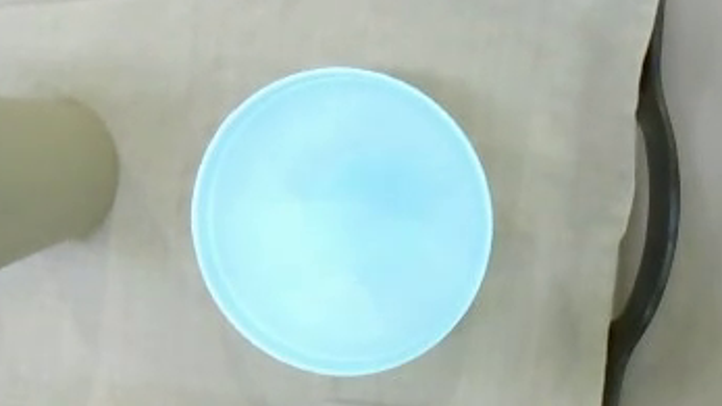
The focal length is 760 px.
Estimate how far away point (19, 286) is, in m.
0.35
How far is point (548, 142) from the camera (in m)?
0.31
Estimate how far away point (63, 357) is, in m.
0.35
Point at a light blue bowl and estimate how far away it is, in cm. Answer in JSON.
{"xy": [340, 203], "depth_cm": 27.3}
